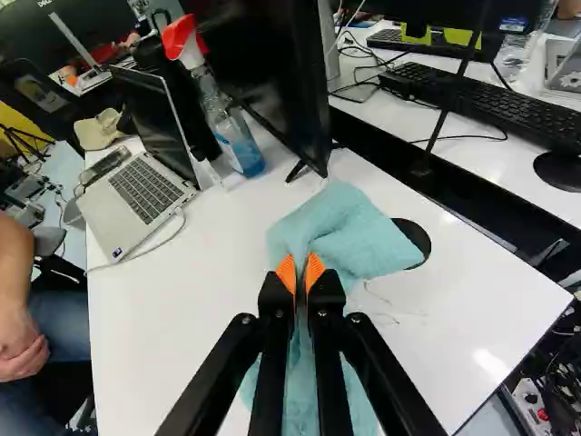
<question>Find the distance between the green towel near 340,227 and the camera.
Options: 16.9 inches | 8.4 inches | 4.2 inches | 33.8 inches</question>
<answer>8.4 inches</answer>
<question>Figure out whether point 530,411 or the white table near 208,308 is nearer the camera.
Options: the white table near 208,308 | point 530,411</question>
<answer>the white table near 208,308</answer>
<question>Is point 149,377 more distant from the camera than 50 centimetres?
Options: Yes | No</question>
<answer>No</answer>
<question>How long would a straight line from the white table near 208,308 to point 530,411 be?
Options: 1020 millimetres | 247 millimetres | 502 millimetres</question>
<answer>1020 millimetres</answer>
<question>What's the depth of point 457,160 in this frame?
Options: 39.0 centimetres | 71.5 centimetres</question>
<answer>39.0 centimetres</answer>
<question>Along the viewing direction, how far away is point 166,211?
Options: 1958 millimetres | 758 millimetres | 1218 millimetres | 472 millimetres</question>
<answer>472 millimetres</answer>
